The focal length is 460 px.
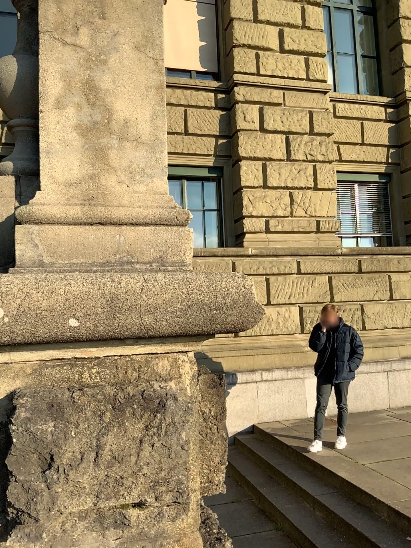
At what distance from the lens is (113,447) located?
970 mm

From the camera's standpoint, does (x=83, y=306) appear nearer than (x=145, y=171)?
Yes

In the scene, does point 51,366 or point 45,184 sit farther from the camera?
point 45,184

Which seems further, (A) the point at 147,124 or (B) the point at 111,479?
(A) the point at 147,124

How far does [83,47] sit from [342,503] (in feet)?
14.5

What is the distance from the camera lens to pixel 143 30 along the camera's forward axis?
48.4 inches

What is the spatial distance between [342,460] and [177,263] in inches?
181

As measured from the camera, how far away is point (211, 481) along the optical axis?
117 centimetres

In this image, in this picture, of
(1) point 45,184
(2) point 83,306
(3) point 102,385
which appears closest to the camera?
(2) point 83,306

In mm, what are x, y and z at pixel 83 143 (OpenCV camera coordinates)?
(-310, -319, 1167)

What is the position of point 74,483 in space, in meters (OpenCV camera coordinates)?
(-0.27, 0.45, 0.95)

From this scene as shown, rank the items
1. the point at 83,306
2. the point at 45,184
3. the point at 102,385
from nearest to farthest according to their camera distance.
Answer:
the point at 83,306, the point at 102,385, the point at 45,184

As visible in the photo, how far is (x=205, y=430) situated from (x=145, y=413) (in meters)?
0.22

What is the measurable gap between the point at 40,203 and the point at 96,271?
240 mm

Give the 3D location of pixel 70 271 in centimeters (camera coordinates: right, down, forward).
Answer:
(-31, 1, 104)

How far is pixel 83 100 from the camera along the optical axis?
117 cm

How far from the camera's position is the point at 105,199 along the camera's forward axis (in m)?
1.14

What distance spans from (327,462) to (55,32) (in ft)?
16.2

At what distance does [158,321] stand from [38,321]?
25 cm

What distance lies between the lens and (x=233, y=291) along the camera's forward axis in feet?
3.33

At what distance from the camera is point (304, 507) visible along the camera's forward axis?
179 inches

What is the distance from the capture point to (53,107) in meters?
1.17

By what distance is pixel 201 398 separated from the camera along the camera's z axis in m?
1.15
